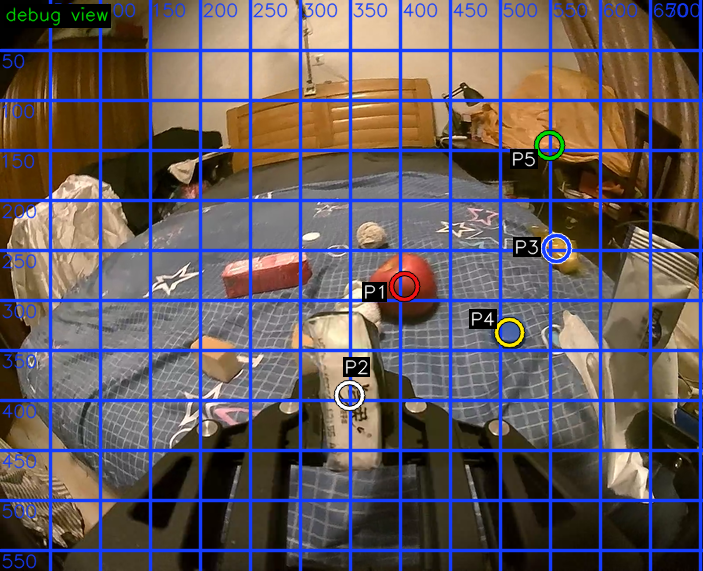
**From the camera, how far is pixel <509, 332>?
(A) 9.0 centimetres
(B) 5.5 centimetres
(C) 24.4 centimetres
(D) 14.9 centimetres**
(C)

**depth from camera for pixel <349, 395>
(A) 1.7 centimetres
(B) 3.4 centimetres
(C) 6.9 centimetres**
(C)

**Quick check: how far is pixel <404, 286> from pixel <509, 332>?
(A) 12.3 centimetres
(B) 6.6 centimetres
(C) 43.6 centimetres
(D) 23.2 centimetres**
(A)

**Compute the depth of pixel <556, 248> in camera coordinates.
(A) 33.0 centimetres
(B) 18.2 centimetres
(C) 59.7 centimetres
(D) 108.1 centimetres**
(A)

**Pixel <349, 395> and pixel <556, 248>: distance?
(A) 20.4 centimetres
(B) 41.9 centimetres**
(B)

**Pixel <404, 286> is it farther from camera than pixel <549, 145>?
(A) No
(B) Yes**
(A)

